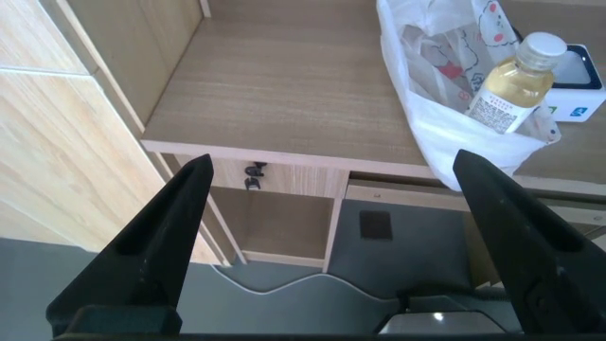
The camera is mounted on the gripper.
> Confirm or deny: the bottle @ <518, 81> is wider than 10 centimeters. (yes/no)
No
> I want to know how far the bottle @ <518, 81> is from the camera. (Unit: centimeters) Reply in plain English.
In this image, the depth of the bottle @ <518, 81> is roughly 32.5 centimeters.
